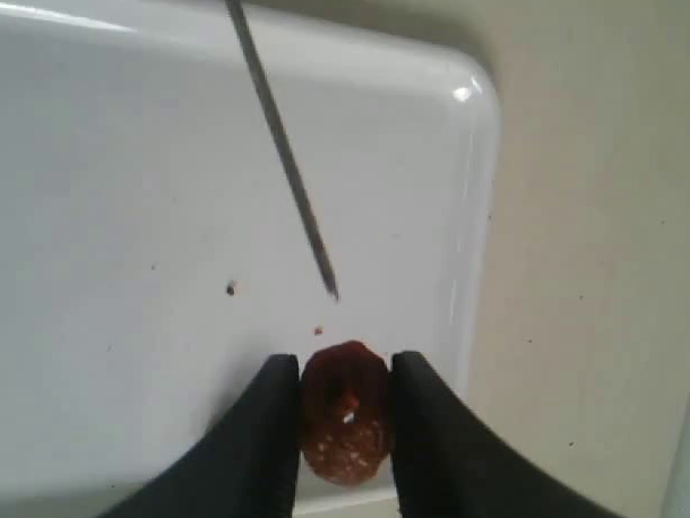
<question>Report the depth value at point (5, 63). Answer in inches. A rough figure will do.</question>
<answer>7</answer>
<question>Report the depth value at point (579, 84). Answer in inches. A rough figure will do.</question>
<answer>11</answer>
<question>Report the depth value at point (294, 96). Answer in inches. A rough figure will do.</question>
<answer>8</answer>
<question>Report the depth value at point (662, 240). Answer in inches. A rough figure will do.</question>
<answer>12</answer>
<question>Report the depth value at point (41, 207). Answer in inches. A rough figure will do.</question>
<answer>7</answer>
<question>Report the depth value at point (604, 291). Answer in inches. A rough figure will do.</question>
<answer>12</answer>
